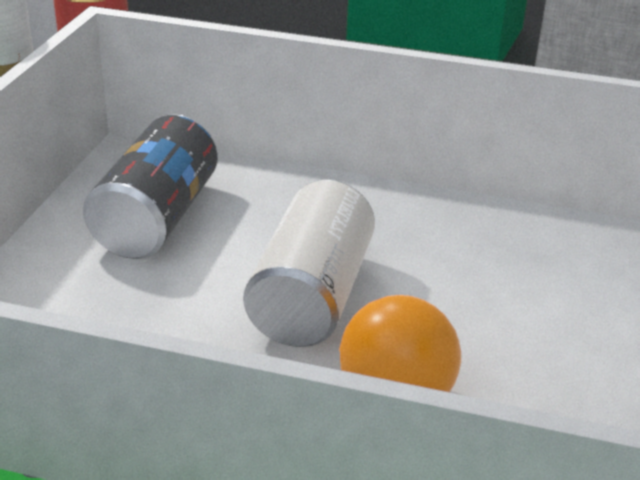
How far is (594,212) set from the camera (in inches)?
32.16

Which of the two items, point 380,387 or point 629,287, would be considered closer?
point 380,387

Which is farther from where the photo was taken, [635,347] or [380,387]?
[635,347]

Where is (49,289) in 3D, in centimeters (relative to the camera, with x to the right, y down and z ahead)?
(-19.7, 3.6, 70.8)

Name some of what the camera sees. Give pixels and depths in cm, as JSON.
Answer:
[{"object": "can", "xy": [151, 187], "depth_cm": 71.4}]

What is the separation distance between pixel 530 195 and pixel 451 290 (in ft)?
0.49

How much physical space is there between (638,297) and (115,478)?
1.320ft

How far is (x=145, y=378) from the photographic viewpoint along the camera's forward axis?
49.7cm

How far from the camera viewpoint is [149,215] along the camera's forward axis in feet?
2.33

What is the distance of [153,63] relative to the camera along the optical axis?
849mm

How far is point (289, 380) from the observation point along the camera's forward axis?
47.1 centimetres

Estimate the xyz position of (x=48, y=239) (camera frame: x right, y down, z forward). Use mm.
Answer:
(-212, 0, 760)

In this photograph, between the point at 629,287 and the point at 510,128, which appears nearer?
the point at 629,287

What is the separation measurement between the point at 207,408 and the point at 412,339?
136 mm

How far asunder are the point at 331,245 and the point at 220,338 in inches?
3.94

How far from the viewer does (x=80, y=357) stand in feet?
1.64

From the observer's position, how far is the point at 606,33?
9.289 ft

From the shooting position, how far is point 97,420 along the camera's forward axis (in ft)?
1.72
